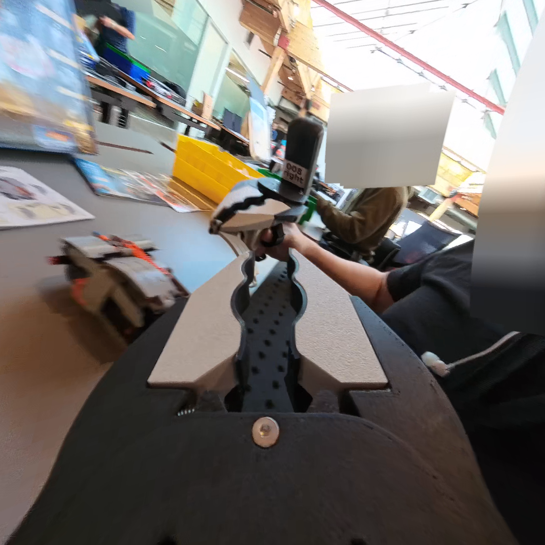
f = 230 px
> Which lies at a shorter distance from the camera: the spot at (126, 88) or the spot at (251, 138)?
The spot at (251, 138)
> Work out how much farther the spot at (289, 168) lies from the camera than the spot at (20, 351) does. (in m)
0.16 m
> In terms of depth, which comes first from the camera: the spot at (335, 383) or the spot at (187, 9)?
The spot at (335, 383)
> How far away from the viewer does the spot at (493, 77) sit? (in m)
4.69 m
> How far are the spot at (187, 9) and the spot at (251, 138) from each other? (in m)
5.40 m
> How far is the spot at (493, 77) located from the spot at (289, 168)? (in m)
7.37 m
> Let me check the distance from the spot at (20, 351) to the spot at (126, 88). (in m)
2.52 m
